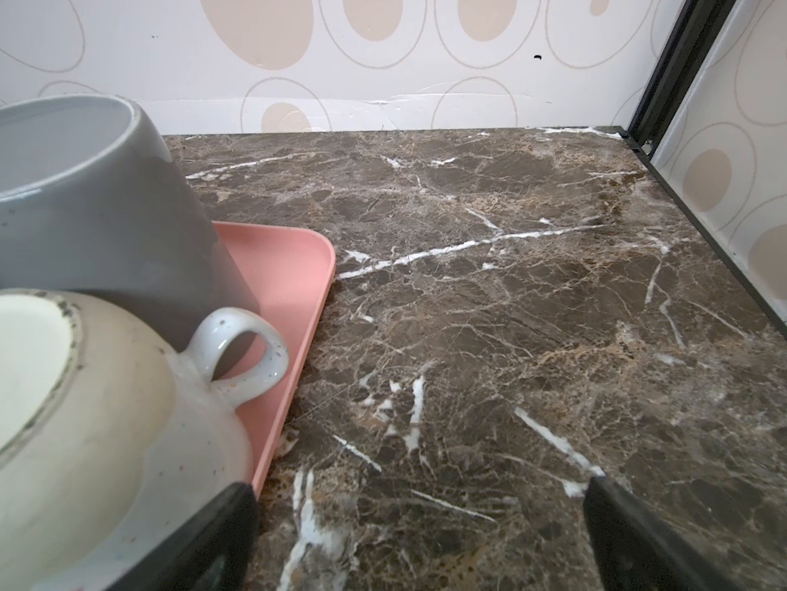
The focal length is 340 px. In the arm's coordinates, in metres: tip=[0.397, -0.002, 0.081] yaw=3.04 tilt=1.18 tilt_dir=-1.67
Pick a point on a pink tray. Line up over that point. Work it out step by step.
Pink tray: pixel (284, 259)
Going straight down, the gripper lands at: (417, 540)
Gap right in the picture ≈ -0.096 m
Gap up in the picture ≈ 0.160 m
Picture right, in the arm's axes = (cos(yaw), sin(yaw)) = (cos(3.04), sin(3.04)) = (-0.995, 0.101)
Picture up, in the arm's axes = (-sin(yaw), cos(yaw)) = (-0.101, -0.995)
Move = gap right · picture right + gap up · picture up = -0.096 · (-0.995, 0.101) + 0.160 · (-0.101, -0.995) = (0.079, -0.169) m
Goal = tip + move = (0.397, -0.002) + (0.079, -0.169) = (0.476, -0.171) m
Length of the move = √(0.079² + (-0.169)²) = 0.187 m
Already lined up (within 0.02 m)? 0.187 ≥ 0.02, so no
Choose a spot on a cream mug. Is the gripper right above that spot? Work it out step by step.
Cream mug: pixel (91, 439)
Going straight down, the gripper lands at: (417, 540)
Gap right in the picture ≈ -0.084 m
Gap up in the picture ≈ 0.009 m
Picture right, in the arm's axes = (cos(yaw), sin(yaw)) = (cos(3.04), sin(3.04)) = (-0.995, 0.101)
Picture up, in the arm's axes = (-sin(yaw), cos(yaw)) = (-0.101, -0.995)
Move = gap right · picture right + gap up · picture up = -0.084 · (-0.995, 0.101) + 0.009 · (-0.101, -0.995) = (0.083, -0.017) m
Goal = tip + move = (0.397, -0.002) + (0.083, -0.017) = (0.480, -0.019) m
Length of the move = √(0.083² + (-0.017)²) = 0.085 m
Lined up (within 0.02 m)? 0.085 ≥ 0.02, so no
